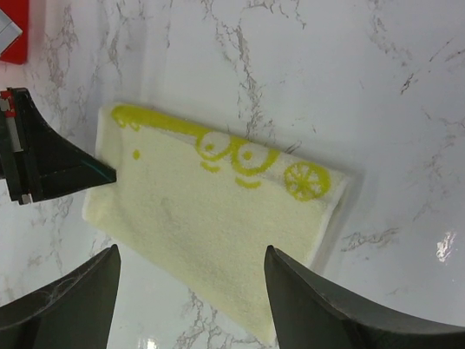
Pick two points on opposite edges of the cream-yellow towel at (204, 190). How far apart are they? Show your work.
True size ≈ 14.2 cm
Endpoints: (168, 271), (229, 135)
Apparent size = √((229 − 168)² + (271 − 135)²) = 149 px
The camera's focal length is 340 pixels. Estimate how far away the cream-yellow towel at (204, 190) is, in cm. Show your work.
Depth = focal length × true size ÷ apparent size = 340 × 14.2 ÷ 149 = 32.4 cm
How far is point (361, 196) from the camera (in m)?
0.242
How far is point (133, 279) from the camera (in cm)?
37.4
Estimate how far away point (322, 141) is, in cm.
25.2
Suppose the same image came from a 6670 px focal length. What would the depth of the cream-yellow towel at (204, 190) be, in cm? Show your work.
Depth = focal length × true size ÷ apparent size = 6670 × 14.2 ÷ 149 = 635.7 cm
